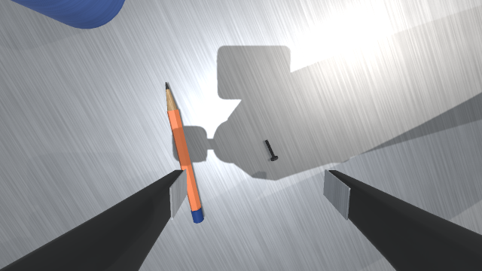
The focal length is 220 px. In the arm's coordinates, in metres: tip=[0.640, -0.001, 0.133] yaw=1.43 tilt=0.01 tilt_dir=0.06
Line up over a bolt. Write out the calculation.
Bolt: at (271, 151)
Going straight down, the gripper lands at: (250, 156)
Gap right in the image ≈ 0.019 m
Gap up in the image ≈ 0.006 m
Image right, in the arm's axes = (cos(yaw), sin(yaw)) = (cos(1.43), sin(1.43)) = (0.140, 0.990)
Image up, in the arm's axes = (-sin(yaw), cos(yaw)) = (-0.990, 0.140)
Move = gap right × image right + gap up × image up = 0.019 × (0.140, 0.990) + 0.006 × (-0.990, 0.140) = (-0.003, 0.020) m
Goal = tip + move = (0.640, -0.001) + (-0.003, 0.020) = (0.637, 0.019) m
Length of the move = √((-0.003)² + 0.020²) = 0.02022 m
Lined up to begin with (within 0.02 m)? 0.02022 ≥ 0.02, so no
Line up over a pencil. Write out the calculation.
Pencil: at (184, 156)
Going straight down, the gripper lands at: (250, 156)
Gap right in the image ≈ -0.060 m
Gap up in the image ≈ 0.002 m
Image right, in the arm's axes = (cos(yaw), sin(yaw)) = (cos(1.43), sin(1.43)) = (0.140, 0.990)
Image up, in the arm's axes = (-sin(yaw), cos(yaw)) = (-0.990, 0.140)
Move = gap right × image right + gap up × image up = -0.060 × (0.140, 0.990) + 0.002 × (-0.990, 0.140) = (-0.010, -0.059) m
Goal = tip + move = (0.640, -0.001) + (-0.010, -0.059) = (0.630, -0.060) m
Length of the move = √((-0.010)² + (-0.059)²) = 0.060 m
Lined up to begin with (within 0.02 m)? 0.060 ≥ 0.02, so no
